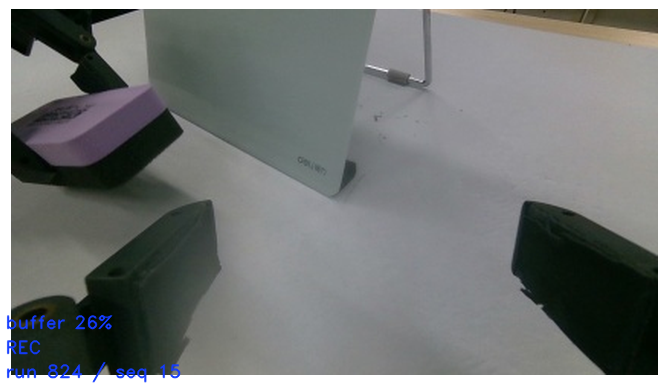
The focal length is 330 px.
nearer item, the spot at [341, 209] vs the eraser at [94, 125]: The eraser at [94, 125].
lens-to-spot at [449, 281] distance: 15.1 centimetres.
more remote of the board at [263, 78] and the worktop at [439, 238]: The board.
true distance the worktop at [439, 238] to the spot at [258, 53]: 14.6 centimetres.
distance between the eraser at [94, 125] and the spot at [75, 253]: 7.9 centimetres.
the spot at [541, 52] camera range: 31.6 centimetres.
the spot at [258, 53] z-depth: 19.6 centimetres.
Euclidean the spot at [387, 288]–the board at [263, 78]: 13.9 centimetres.
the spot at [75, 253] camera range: 17.5 centimetres.
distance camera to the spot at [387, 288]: 15.0 centimetres.
